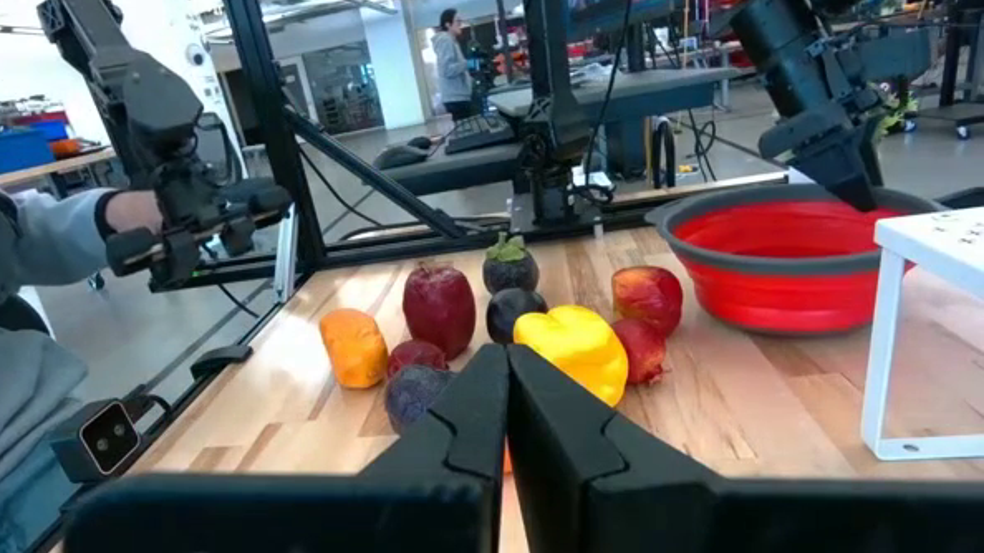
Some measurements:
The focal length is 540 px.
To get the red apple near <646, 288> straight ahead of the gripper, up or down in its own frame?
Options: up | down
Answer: down
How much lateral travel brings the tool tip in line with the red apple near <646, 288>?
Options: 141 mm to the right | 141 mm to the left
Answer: 141 mm to the right
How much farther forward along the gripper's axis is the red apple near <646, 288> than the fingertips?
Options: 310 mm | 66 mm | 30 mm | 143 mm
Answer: 310 mm
